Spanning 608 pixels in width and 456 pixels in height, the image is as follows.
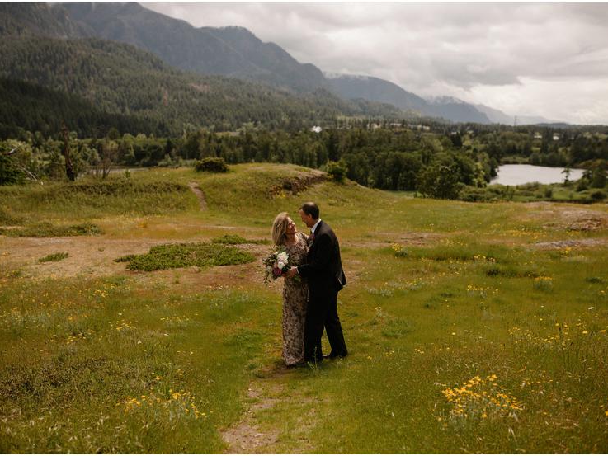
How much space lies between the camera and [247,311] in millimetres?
16917

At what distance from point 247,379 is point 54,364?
4910 millimetres

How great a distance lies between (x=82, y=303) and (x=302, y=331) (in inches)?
412

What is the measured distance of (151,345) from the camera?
12.0m

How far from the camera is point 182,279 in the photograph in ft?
70.8

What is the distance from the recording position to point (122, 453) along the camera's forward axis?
22.0ft

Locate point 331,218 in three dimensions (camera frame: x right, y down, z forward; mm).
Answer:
(3079, -1028, 46468)

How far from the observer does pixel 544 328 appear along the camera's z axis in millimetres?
13118

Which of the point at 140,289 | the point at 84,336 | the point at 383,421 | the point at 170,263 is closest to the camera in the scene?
the point at 383,421

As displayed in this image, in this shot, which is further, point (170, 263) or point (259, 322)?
point (170, 263)

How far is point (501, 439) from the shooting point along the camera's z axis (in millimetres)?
6509

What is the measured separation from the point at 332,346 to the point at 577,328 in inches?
302

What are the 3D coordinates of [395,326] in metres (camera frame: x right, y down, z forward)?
(3.29, 3.53, 14.77)

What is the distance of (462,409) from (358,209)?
47996 millimetres

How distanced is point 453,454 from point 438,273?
1694 cm

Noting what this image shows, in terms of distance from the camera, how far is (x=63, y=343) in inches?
491

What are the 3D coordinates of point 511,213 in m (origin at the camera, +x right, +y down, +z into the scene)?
(22.54, -1.53, 44.83)

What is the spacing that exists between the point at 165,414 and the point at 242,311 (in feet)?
29.3

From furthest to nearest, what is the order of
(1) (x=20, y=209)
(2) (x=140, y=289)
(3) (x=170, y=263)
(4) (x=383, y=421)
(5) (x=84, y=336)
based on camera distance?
(1) (x=20, y=209), (3) (x=170, y=263), (2) (x=140, y=289), (5) (x=84, y=336), (4) (x=383, y=421)

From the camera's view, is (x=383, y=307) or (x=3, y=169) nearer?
(x=383, y=307)

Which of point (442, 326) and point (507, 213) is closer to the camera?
point (442, 326)

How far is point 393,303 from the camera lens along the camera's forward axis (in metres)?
17.7

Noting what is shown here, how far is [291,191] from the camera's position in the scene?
57.3m
